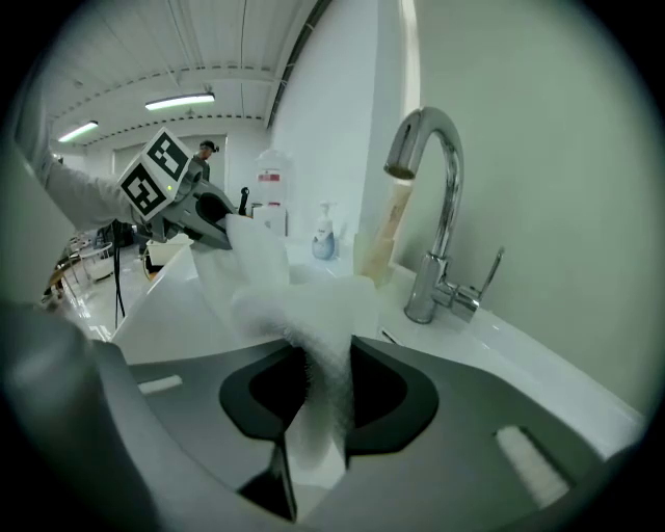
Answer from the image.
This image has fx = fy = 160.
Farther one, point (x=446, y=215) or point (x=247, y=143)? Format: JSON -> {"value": "point (x=247, y=143)"}
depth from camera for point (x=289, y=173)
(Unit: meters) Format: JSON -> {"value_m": 1.21}
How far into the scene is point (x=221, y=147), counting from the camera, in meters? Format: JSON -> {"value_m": 2.91}
